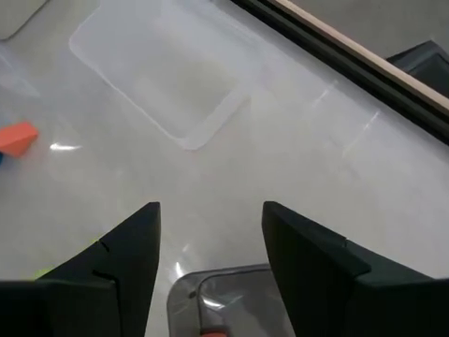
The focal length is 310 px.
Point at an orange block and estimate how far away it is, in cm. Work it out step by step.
Position in the image: (11, 139)
Edges: (6, 126), (16, 156)
Apparent span = √((16 - 6)² + (156 - 126)²) = 32 px
Physical span ≈ 3.8 cm
Distance from the camera = focal length × physical span / apparent span = 310 × 3.8 / 32 = 36.8 cm
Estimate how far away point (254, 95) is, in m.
0.35
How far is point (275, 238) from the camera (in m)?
0.09
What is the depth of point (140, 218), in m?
0.09
